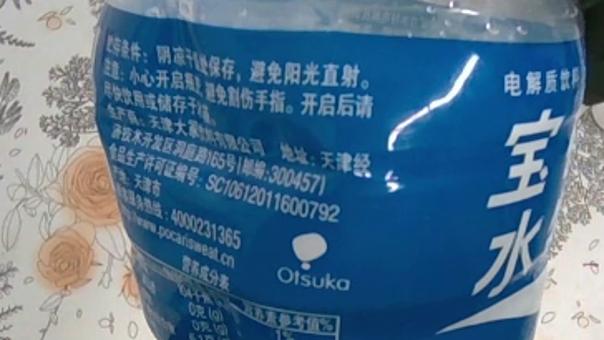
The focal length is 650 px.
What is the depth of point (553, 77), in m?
0.066
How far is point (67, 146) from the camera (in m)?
0.330
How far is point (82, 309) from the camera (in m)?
0.321
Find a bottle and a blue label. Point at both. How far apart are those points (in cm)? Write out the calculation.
Bottle: pixel (339, 75), depth ≈ 6.0 cm
Blue label: pixel (339, 196), depth ≈ 6.3 cm
Offset across the image ≈ 1.1 cm
Depth offset = 6.3 - 6.0 = 0.3 cm
Total distance = √(offset across the image² + depth offset²) = √(1.1² + 0.3²) = 1.1 cm
